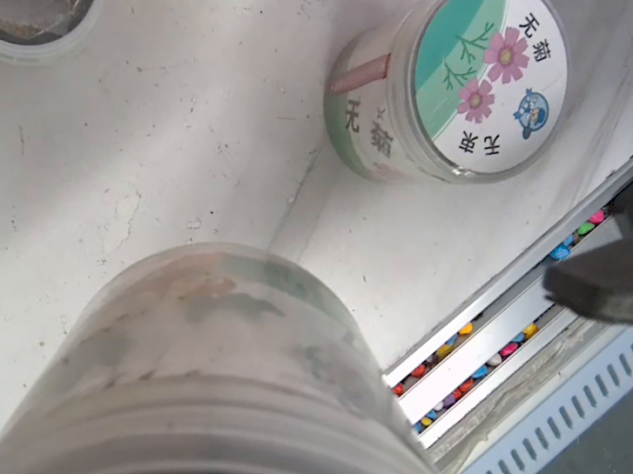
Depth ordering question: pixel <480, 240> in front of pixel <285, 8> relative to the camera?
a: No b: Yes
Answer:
a
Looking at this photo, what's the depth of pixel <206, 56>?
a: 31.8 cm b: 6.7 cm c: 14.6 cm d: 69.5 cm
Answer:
a
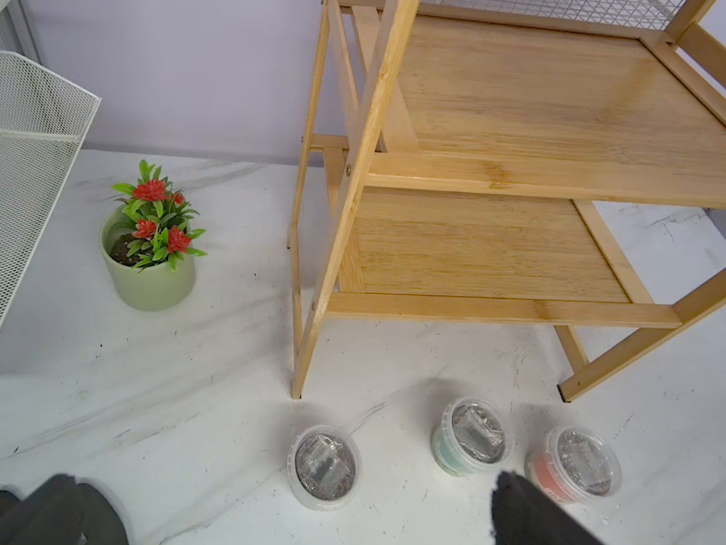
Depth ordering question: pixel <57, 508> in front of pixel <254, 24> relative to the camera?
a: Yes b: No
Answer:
a
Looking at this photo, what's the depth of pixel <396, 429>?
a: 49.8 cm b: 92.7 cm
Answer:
a
